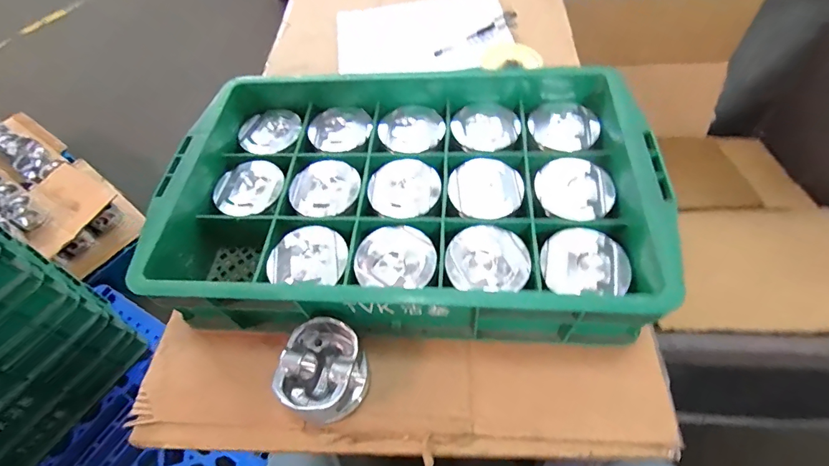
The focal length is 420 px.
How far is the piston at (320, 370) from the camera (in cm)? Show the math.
Endpoints: (320, 316), (320, 424)
Actual span ≈ 10.5 cm
Span in pixels = 424 − 316 = 108 px
Depth = focal length × actual span / span in pixels = 420 × 10.5 / 108 = 40.8 cm
